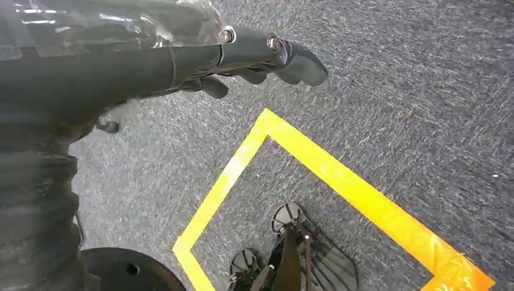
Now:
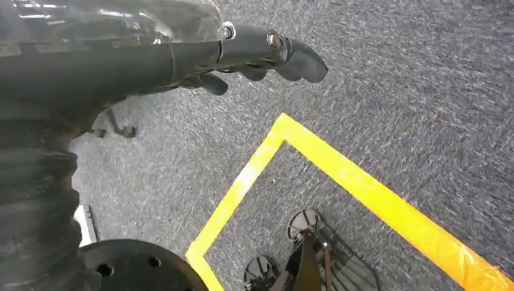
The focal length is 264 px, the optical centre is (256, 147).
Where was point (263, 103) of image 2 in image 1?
[246, 98]
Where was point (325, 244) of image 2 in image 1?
[307, 237]
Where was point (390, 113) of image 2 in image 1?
[369, 109]
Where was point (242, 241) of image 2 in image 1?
[227, 235]
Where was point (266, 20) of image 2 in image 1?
[249, 14]
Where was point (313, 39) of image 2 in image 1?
[295, 34]
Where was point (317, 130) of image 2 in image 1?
[299, 125]
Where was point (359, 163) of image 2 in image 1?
[339, 158]
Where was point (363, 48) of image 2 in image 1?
[343, 45]
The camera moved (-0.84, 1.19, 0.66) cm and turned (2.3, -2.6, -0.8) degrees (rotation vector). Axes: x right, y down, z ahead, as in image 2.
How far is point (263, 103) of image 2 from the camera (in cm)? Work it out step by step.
In image 1: (246, 98)
Lens distortion: small
Corrected for the turn = (246, 98) rotated by (-2.3, 2.6, 0.8) degrees = (259, 109)
Shift in y = 109 - 103 = 6 px, too small to triangulate
Estimated depth ≈ 53.6 cm
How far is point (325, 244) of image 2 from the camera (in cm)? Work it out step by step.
In image 1: (307, 237)
Lens distortion: small
Corrected for the turn = (307, 237) rotated by (-2.3, 2.6, 0.8) degrees = (319, 251)
Shift in y = 251 - 244 = 7 px, too small to triangulate
Estimated depth ≈ 40.2 cm
